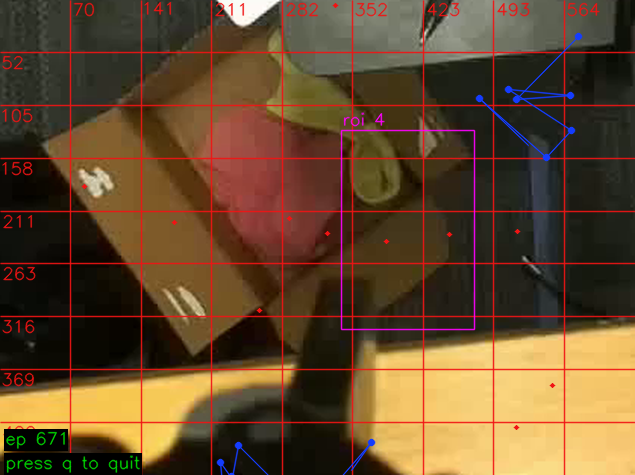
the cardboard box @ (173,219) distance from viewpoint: 1.30 meters
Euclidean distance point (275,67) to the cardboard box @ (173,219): 0.28 meters
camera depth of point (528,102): 1.46 meters
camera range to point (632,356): 0.53 meters
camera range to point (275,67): 1.46 meters
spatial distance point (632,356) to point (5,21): 1.20 meters
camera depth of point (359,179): 1.39 meters
